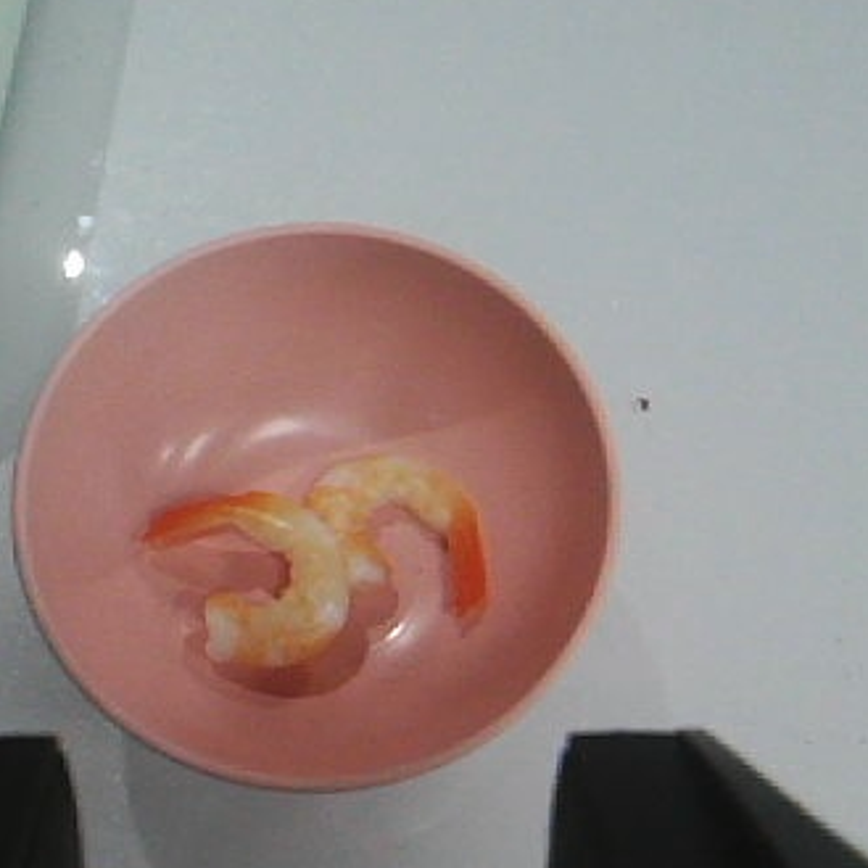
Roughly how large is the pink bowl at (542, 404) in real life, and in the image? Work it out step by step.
True span ≈ 13.5 cm
Edges: (108, 714), (518, 304)
Span in pixels = √((518 − 108)² + (714 − 304)²) = 580 px
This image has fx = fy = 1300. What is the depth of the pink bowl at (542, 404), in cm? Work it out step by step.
Distance from the camera = focal length × true span / span in pixels = 1300 × 13.5 / 580 = 30.3 cm
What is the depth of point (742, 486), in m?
0.350
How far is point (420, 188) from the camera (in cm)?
38.9
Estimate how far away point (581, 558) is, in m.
0.295
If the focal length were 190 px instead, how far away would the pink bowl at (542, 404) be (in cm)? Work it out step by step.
Distance from the camera = focal length × true span / span in pixels = 190 × 13.5 / 580 = 4.4 cm
